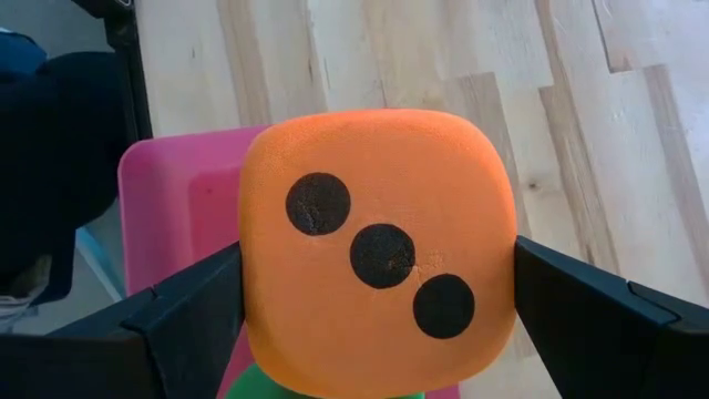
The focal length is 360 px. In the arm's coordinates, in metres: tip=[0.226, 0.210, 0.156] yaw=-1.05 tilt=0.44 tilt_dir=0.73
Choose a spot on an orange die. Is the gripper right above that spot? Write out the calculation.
Orange die: at (377, 249)
Where the gripper would land: (387, 257)
Offset right in the picture ≈ -0.003 m
Offset up in the picture ≈ 0.003 m
Picture right, in the arm's axes = (cos(yaw), sin(yaw)) = (cos(-1.05), sin(-1.05)) = (0.498, -0.867)
Picture up, in the arm's axes = (-sin(yaw), cos(yaw)) = (0.867, 0.498)
Move = offset right × picture right + offset up × picture up = -0.003 × (0.498, -0.867) + 0.003 × (0.867, 0.498) = (0.001, 0.004) m
Goal = tip + move = (0.226, 0.210) + (0.001, 0.004) = (0.227, 0.214) m
Distance to move = √(0.001² + 0.004²) = 0.004 m
Lined up (within 0.02 m)? 0.004 < 0.02, so yes
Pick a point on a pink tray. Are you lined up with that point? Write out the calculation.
Pink tray: at (182, 205)
Where the gripper would land: (387, 257)
Offset right in the picture ≈ -0.155 m
Offset up in the picture ≈ 0.022 m
Picture right, in the arm's axes = (cos(yaw), sin(yaw)) = (cos(-1.05), sin(-1.05)) = (0.498, -0.867)
Picture up, in the arm's axes = (-sin(yaw), cos(yaw)) = (0.867, 0.498)
Move = offset right × picture right + offset up × picture up = -0.155 × (0.498, -0.867) + 0.022 × (0.867, 0.498) = (-0.058, 0.145) m
Goal = tip + move = (0.226, 0.210) + (-0.058, 0.145) = (0.168, 0.355) m
Distance to move = √((-0.058)² + 0.145²) = 0.156 m
Lined up (within 0.02 m)? 0.156 ≥ 0.02, so no
